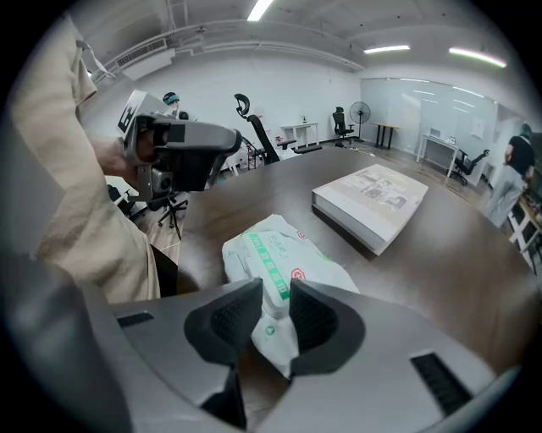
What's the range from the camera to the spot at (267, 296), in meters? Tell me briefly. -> Measured from the camera, the spot at (267, 296) is 0.115 meters away.
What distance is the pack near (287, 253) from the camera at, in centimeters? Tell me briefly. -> The pack near (287, 253) lies at roughly 14.7 centimeters from the camera.
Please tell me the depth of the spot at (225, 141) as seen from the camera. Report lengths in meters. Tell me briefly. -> From where the picture was taken, the spot at (225, 141) is about 0.117 meters away.
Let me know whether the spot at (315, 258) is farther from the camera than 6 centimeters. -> Yes.
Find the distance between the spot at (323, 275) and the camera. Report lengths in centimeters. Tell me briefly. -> Along the camera's viewing axis, the spot at (323, 275) is 12.5 centimeters out.
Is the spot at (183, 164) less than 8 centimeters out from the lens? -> No.
